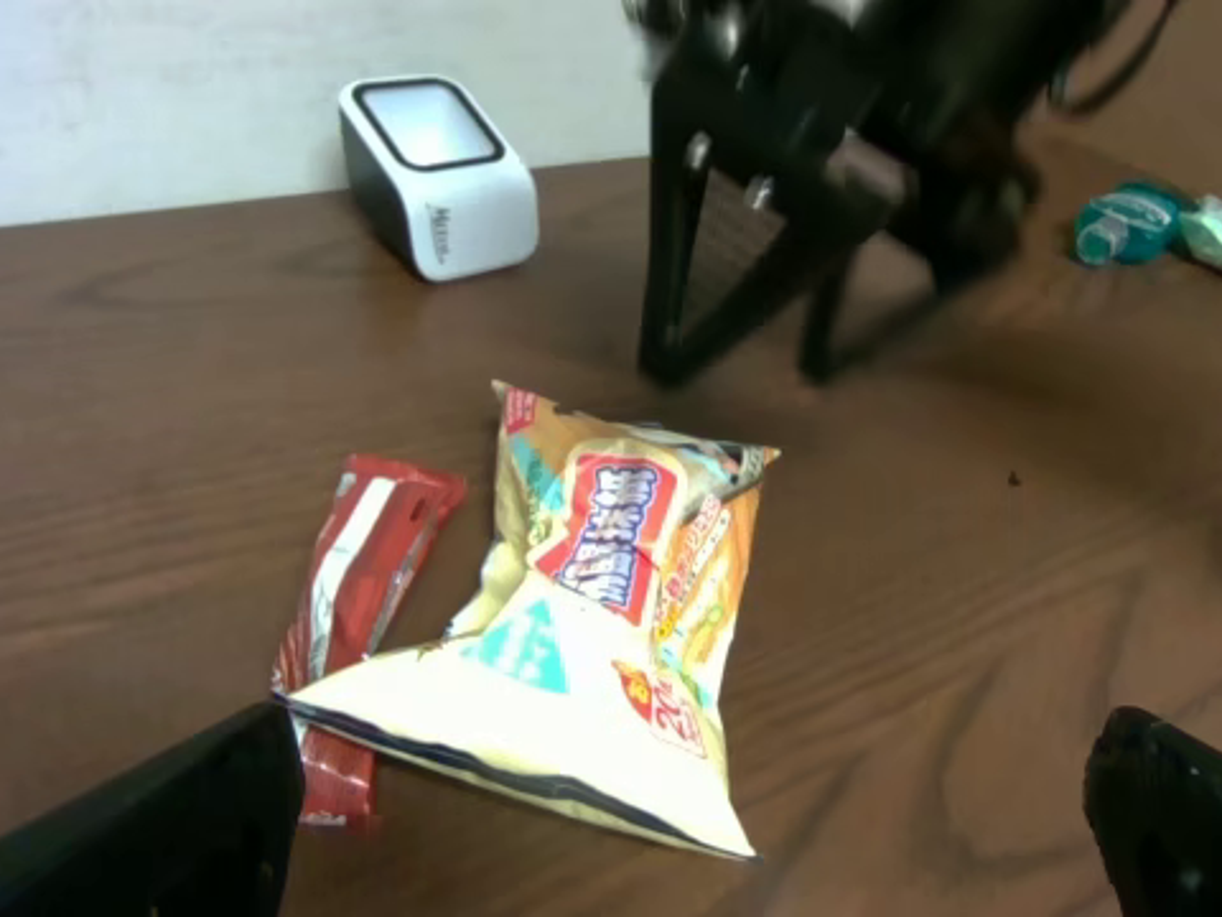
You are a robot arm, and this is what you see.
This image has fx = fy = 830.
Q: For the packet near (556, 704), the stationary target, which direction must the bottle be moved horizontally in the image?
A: Left.
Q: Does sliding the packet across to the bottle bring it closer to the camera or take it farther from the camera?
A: Farther.
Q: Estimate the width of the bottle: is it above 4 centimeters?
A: Yes.
